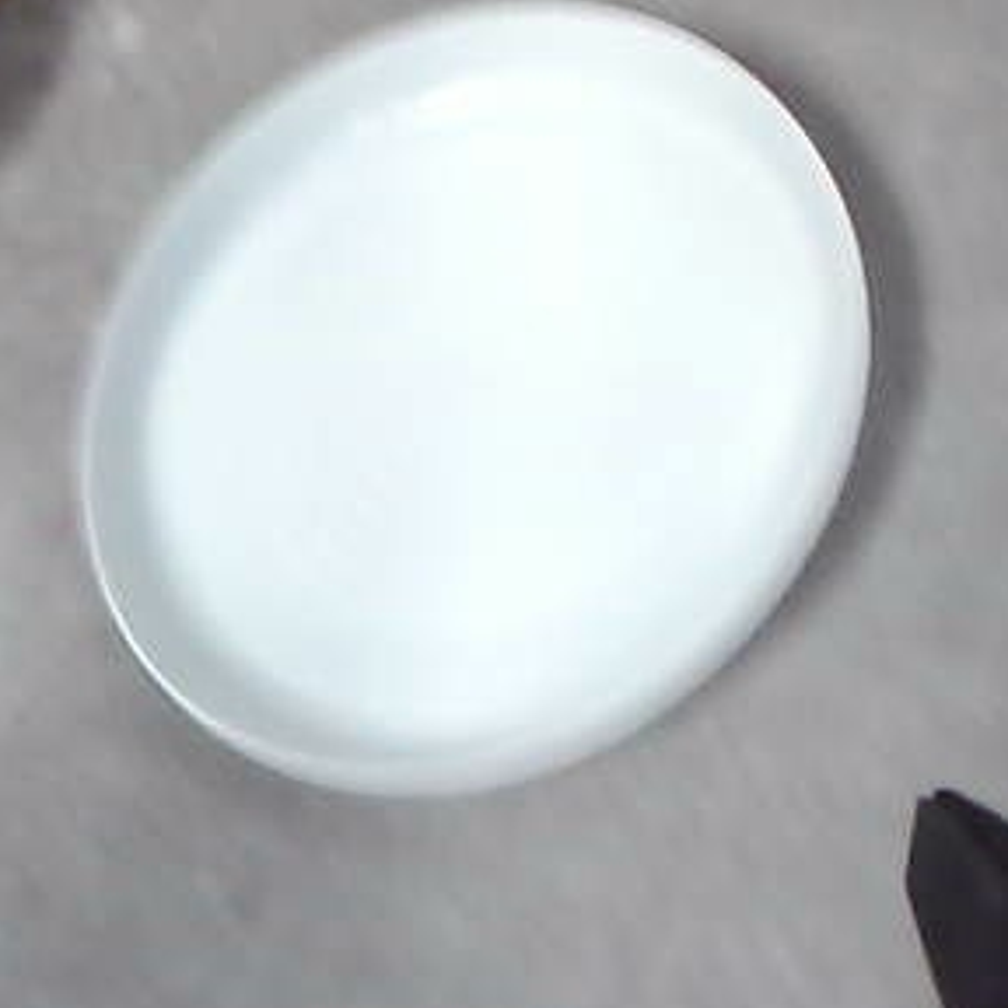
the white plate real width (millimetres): 183
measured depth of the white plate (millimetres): 360
